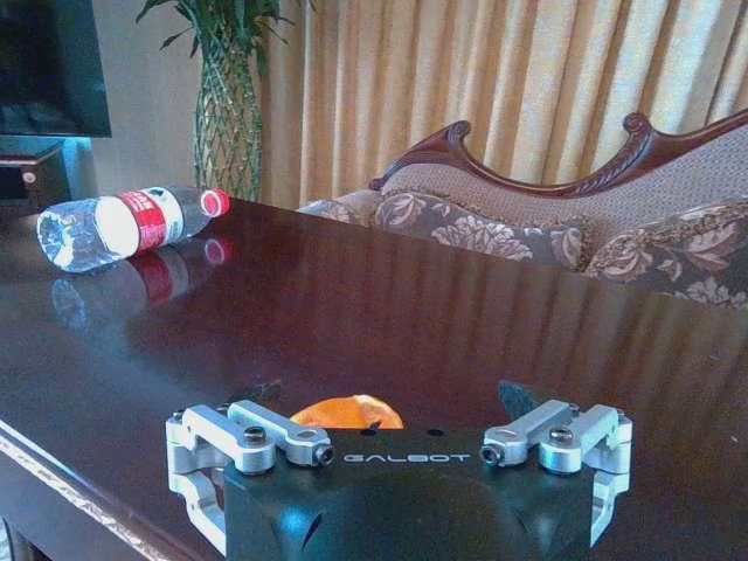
Query: How wide is the bottle, for grasping purposes? A rough figure will do. Reply in plain English.
Result: The true width of the bottle is 6 centimetres.
Query: how big is the bottle lengthwise
A rough figure will do. Reply in plain English.
Result: A ruler laid along the bottle would read about 20 centimetres.
Query: Which is the far one, the bottle or the orange scrap? Reply in plain English.
Result: Of the bottle and the orange scrap, the one with the larger depth is the bottle.
